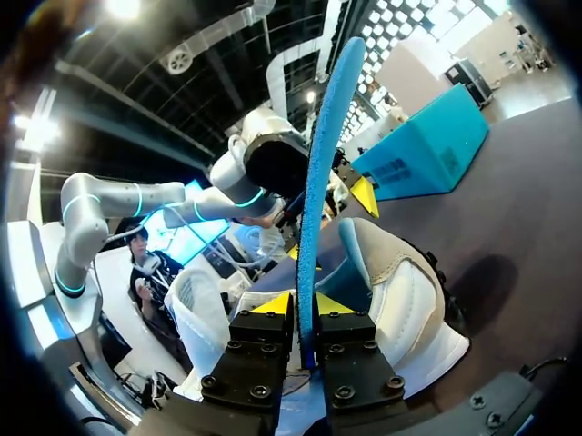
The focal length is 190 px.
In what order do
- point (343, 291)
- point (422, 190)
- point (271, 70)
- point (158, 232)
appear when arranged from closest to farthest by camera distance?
point (343, 291)
point (422, 190)
point (158, 232)
point (271, 70)

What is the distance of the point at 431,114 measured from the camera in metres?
0.243

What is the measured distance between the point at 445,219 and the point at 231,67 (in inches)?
217.31

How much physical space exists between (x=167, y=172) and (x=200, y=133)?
159.7 centimetres

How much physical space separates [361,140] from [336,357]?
7.069 m

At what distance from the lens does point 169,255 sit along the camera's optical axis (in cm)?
151.0

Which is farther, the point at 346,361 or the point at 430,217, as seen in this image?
the point at 430,217

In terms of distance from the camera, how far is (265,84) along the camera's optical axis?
4710 mm

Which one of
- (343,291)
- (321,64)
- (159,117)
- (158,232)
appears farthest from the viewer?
(321,64)

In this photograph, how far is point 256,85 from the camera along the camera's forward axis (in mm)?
4568

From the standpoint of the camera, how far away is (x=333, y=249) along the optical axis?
488 millimetres

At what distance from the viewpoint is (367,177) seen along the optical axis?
0.504 metres

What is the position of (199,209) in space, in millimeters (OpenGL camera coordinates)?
(-299, 40, -491)

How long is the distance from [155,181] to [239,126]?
11.042 feet

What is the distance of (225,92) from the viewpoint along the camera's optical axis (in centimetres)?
412.0

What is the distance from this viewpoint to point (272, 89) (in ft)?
15.454

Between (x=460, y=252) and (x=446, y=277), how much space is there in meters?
0.035

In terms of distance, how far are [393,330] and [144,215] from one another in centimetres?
66.6

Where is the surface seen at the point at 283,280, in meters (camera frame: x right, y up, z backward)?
(-0.063, -0.173, -0.563)

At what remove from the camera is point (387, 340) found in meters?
0.074

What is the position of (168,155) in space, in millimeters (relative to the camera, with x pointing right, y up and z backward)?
(-3804, 1907, -4163)

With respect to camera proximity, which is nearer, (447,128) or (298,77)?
(447,128)

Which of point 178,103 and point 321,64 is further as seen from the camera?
point 321,64
